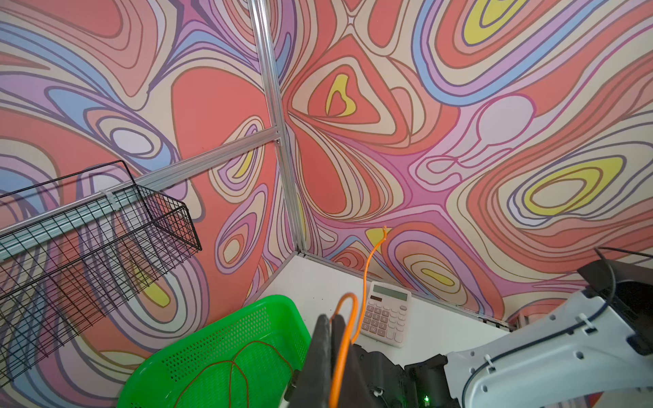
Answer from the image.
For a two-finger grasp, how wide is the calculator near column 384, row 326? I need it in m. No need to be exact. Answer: About 0.11 m, judging by the image.
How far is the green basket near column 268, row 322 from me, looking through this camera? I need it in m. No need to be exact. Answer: About 0.63 m.
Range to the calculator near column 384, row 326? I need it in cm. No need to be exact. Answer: Around 61 cm.
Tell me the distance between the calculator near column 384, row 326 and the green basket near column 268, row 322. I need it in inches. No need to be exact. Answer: Estimated: 12 in.
